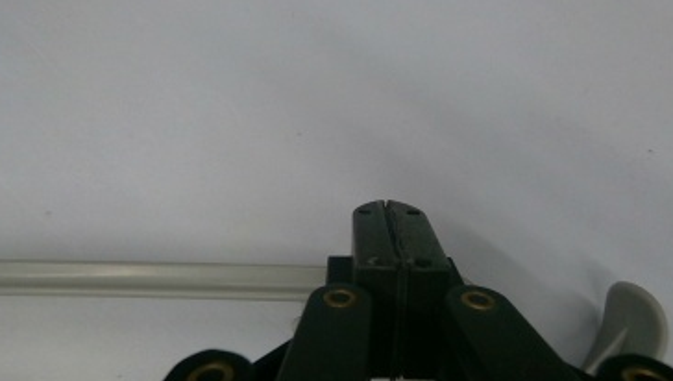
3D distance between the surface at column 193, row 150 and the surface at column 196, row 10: 7.2 cm
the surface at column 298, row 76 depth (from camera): 17.2 cm
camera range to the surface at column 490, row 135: 15.8 cm
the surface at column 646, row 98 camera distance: 16.1 cm
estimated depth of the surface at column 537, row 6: 18.0 cm
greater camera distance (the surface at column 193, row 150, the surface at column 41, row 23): the surface at column 41, row 23
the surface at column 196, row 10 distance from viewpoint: 18.7 cm
